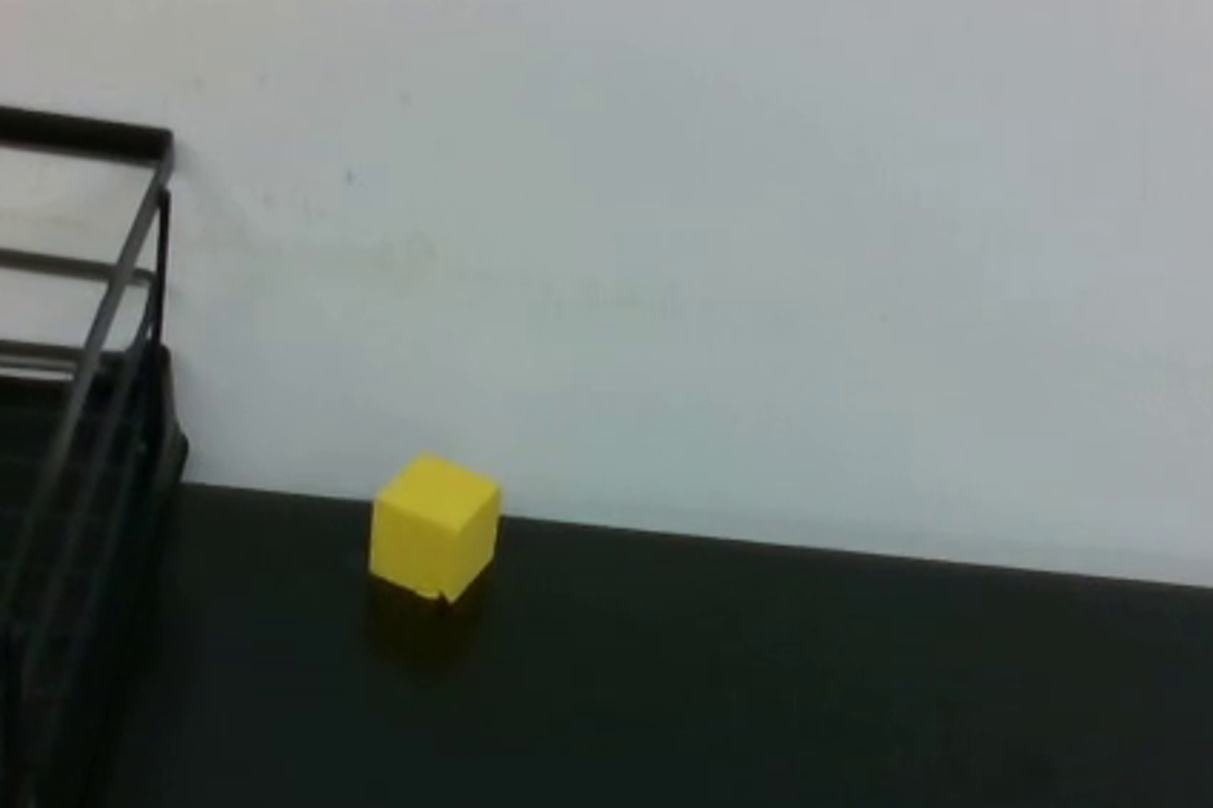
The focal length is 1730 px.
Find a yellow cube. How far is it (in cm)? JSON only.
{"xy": [440, 512], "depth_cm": 64.0}
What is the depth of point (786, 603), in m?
0.680
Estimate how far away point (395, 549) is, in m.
0.648
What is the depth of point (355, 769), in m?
0.575
